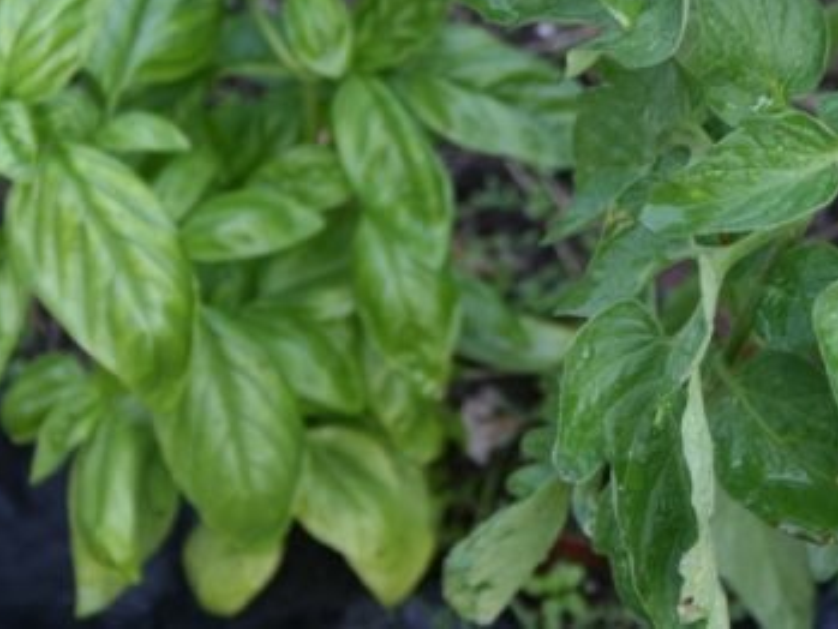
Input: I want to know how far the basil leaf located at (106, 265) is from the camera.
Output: ~89.1 centimeters
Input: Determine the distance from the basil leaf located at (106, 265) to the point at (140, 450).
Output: ~11.2 centimeters
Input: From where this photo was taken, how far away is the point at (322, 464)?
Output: ~102.6 centimeters
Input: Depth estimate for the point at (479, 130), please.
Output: ~99.5 centimeters
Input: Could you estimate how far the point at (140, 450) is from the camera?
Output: ~98.1 centimeters
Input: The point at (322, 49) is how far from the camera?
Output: ~97.2 centimeters
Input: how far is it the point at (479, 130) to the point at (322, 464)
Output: ~13.1 centimeters
